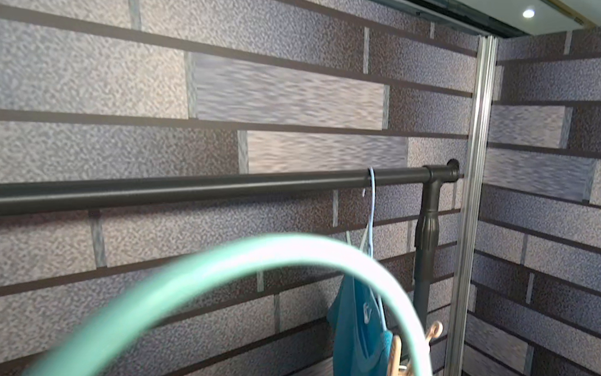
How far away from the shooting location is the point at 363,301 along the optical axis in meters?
0.458

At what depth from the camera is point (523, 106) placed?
75.9cm

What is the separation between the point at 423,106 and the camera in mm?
786

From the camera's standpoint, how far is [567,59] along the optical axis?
67.1 centimetres

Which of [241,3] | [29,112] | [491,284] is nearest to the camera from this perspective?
[29,112]

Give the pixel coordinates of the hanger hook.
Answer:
[283,245]

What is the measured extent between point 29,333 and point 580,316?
91.3cm

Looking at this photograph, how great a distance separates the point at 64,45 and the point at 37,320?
0.958 feet

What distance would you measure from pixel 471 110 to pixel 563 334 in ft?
1.757

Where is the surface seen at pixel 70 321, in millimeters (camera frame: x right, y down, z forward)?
(-268, 156, 523)

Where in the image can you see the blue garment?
[353,360]

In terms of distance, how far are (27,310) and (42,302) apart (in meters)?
0.015

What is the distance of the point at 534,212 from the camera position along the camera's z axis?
2.431 feet

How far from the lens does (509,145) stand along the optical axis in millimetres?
793

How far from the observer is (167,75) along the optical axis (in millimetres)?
547

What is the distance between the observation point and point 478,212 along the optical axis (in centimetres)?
87.4

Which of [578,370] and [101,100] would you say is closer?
[101,100]

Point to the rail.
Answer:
(148, 191)

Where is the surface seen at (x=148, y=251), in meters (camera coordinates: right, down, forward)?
(-0.193, 0.083, 0.559)

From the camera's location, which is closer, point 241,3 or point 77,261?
point 77,261
